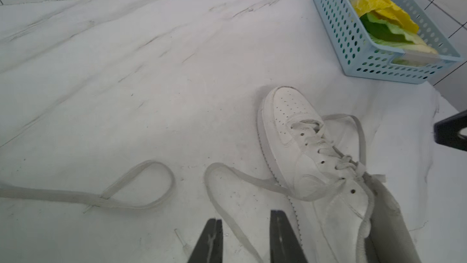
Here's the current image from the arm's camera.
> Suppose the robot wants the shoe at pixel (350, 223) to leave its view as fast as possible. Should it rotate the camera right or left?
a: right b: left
b
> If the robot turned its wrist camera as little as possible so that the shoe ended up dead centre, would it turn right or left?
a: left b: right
b
